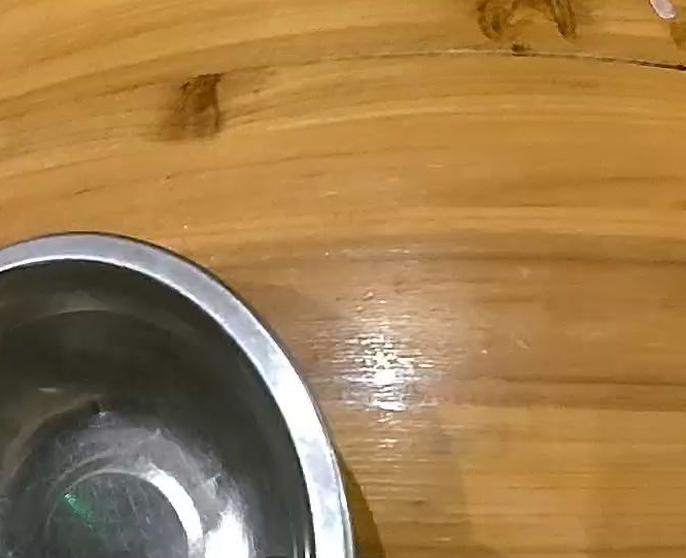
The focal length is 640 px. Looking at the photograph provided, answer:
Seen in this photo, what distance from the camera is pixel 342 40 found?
22.2 centimetres

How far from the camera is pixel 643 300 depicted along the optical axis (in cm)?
16.9

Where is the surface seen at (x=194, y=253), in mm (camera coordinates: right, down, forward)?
(-46, -9, 195)

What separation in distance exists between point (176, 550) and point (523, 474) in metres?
0.095

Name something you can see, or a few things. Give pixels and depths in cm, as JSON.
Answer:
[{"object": "large steel basin", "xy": [72, 506], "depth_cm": 16.0}, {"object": "round wooden table", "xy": [525, 321], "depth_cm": 17.1}]

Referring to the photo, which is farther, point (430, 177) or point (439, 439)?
point (430, 177)

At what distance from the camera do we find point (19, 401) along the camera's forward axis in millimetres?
161

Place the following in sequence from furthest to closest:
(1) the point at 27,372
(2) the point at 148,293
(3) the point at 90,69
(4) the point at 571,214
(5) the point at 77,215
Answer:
1. (3) the point at 90,69
2. (5) the point at 77,215
3. (4) the point at 571,214
4. (1) the point at 27,372
5. (2) the point at 148,293

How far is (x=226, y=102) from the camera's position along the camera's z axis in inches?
8.58

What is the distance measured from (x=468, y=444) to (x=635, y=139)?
0.116m

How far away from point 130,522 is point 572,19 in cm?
22.9

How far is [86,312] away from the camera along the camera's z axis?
151mm

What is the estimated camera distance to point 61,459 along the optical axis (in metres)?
0.164

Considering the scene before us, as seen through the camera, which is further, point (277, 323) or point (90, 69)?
point (90, 69)

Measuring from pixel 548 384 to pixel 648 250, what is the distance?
0.054 m

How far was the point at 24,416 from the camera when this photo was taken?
0.163m

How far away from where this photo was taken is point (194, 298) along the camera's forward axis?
12.8 cm

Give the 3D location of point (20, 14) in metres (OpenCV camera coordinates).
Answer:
(-0.158, -0.142, 0.271)
